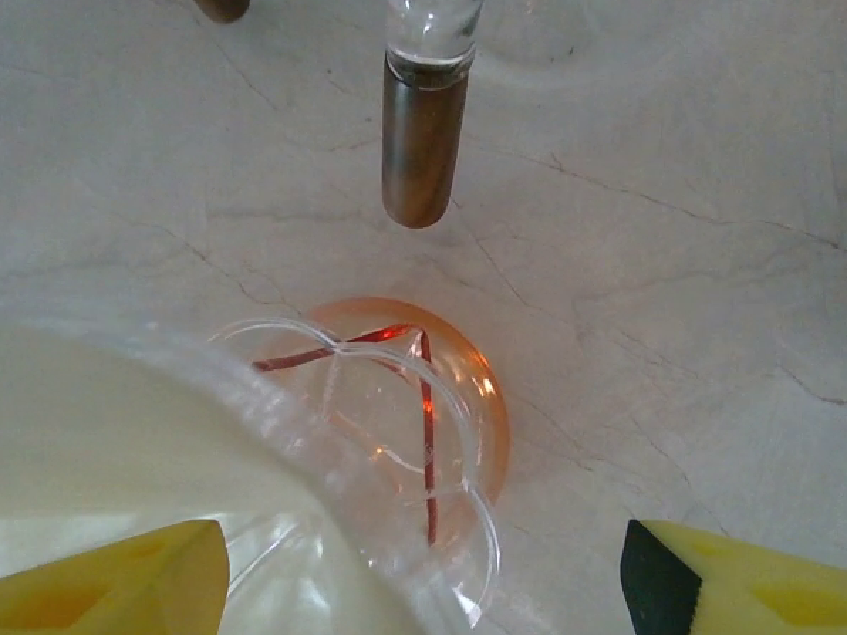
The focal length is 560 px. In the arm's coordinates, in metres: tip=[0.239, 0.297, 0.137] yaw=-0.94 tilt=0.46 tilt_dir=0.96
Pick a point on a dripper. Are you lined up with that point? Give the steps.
Dripper: pixel (394, 424)
Where the gripper would land: (476, 420)
Gap right in the image ≈ -0.032 m
Gap up in the image ≈ -0.001 m
Image right, in the arm's axes = (cos(yaw), sin(yaw)) = (cos(-0.94), sin(-0.94)) = (0.590, -0.808)
Image up, in the arm's axes = (-sin(yaw), cos(yaw)) = (0.808, 0.590)
Move = gap right × image right + gap up × image up = -0.032 × (0.590, -0.808) + (-0.001) × (0.808, 0.590) = (-0.020, 0.025) m
Goal = tip + move = (0.239, 0.297) + (-0.020, 0.025) = (0.219, 0.322) m
Length of the move = √((-0.020)² + 0.025²) = 0.032 m
Lined up (within 0.02 m)? 0.032 ≥ 0.02, so no
